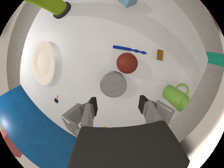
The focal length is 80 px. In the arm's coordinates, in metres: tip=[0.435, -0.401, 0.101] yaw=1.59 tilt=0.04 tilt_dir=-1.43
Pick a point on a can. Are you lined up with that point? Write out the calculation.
Can: pixel (113, 84)
Where the gripper would land: (116, 83)
Offset right in the picture: about -0.010 m
Offset up in the picture: about -0.003 m
Picture right, in the arm's axes = (cos(yaw), sin(yaw)) = (cos(1.59), sin(1.59)) = (-0.019, 1.000)
Picture up, in the arm's axes = (-sin(yaw), cos(yaw)) = (-1.000, -0.019)
Move = offset right * picture right + offset up * picture up = -0.010 * (-0.019, 1.000) + (-0.003) * (-1.000, -0.019) = (0.003, -0.010) m
Goal = tip + move = (0.435, -0.401) + (0.003, -0.010) = (0.438, -0.411) m
Distance to move = sqrt(0.003^2 + (-0.010)^2) = 0.010 m
Lined up (within 0.02 m)? 0.010 < 0.02, so yes
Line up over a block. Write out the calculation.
Block: pixel (159, 54)
Where the gripper would land: (116, 83)
Offset right in the picture: about 0.155 m
Offset up in the picture: about 0.096 m
Picture right, in the arm's axes = (cos(yaw), sin(yaw)) = (cos(1.59), sin(1.59)) = (-0.019, 1.000)
Picture up, in the arm's axes = (-sin(yaw), cos(yaw)) = (-1.000, -0.019)
Move = offset right * picture right + offset up * picture up = 0.155 * (-0.019, 1.000) + 0.096 * (-1.000, -0.019) = (-0.099, 0.153) m
Goal = tip + move = (0.435, -0.401) + (-0.099, 0.153) = (0.336, -0.248) m
Distance to move = sqrt((-0.099)^2 + 0.153^2) = 0.182 m
Lined up before the move (within 0.02 m)? 0.182 >= 0.02, so no
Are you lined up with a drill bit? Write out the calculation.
Drill bit: pixel (128, 49)
Where the gripper would land: (116, 83)
Offset right in the picture: about 0.041 m
Offset up in the picture: about 0.104 m
Picture right, in the arm's axes = (cos(yaw), sin(yaw)) = (cos(1.59), sin(1.59)) = (-0.019, 1.000)
Picture up, in the arm's axes = (-sin(yaw), cos(yaw)) = (-1.000, -0.019)
Move = offset right * picture right + offset up * picture up = 0.041 * (-0.019, 1.000) + 0.104 * (-1.000, -0.019) = (-0.105, 0.039) m
Goal = tip + move = (0.435, -0.401) + (-0.105, 0.039) = (0.330, -0.362) m
Distance to move = sqrt((-0.105)^2 + 0.039^2) = 0.112 m
Lined up (within 0.02 m)? 0.112 >= 0.02, so no
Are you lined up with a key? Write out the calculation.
Key: pixel (56, 99)
Where the gripper would land: (116, 83)
Offset right in the picture: about -0.293 m
Offset up in the picture: about -0.091 m
Picture right, in the arm's axes = (cos(yaw), sin(yaw)) = (cos(1.59), sin(1.59)) = (-0.019, 1.000)
Picture up, in the arm's axes = (-sin(yaw), cos(yaw)) = (-1.000, -0.019)
Move = offset right * picture right + offset up * picture up = -0.293 * (-0.019, 1.000) + (-0.091) * (-1.000, -0.019) = (0.097, -0.291) m
Goal = tip + move = (0.435, -0.401) + (0.097, -0.291) = (0.532, -0.692) m
Distance to move = sqrt(0.097^2 + (-0.291)^2) = 0.307 m
Lined up (within 0.02 m)? 0.307 >= 0.02, so no
